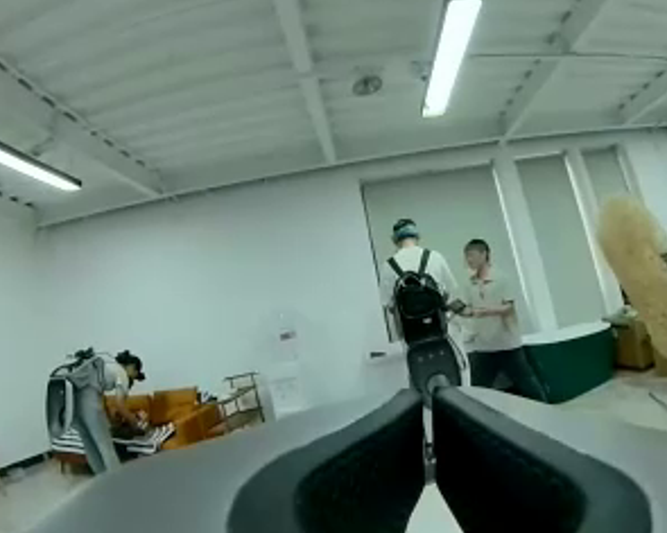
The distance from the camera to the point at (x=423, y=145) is 326 cm.
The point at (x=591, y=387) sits 253 cm from the camera.
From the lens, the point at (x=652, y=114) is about 285 cm away.
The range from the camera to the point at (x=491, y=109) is 294 cm.
